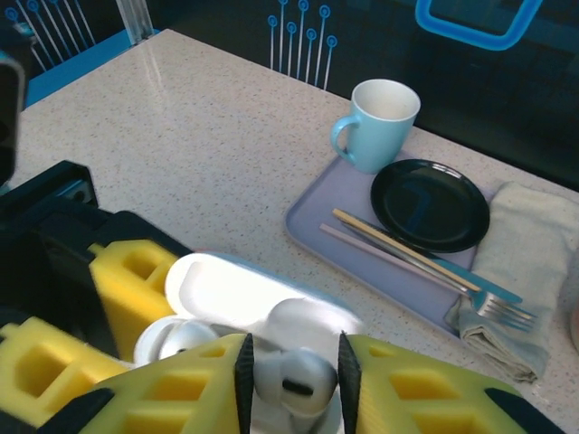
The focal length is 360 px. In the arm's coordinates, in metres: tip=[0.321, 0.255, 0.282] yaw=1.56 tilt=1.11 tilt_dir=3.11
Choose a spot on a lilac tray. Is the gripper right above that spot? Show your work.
Lilac tray: pixel (317, 226)
Where the gripper would land: (296, 352)
Offset right in the picture ~ 0.040 m
Offset up in the picture ~ 0.233 m
Picture right, in the arm's axes = (cos(yaw), sin(yaw)) = (cos(1.56), sin(1.56)) = (0.011, 1.000)
Picture up, in the arm's axes = (-sin(yaw), cos(yaw)) = (-1.000, 0.011)
Move = offset right * picture right + offset up * picture up = 0.040 * (0.011, 1.000) + 0.233 * (-1.000, 0.011) = (-0.233, 0.043) m
New position = tip + move = (0.321, 0.255) + (-0.233, 0.043) = (0.088, 0.298) m
Distance to move = sqrt((-0.233)**2 + 0.043**2) = 0.237 m
Lined up (within 0.02 m)? 0.237 >= 0.02, so no
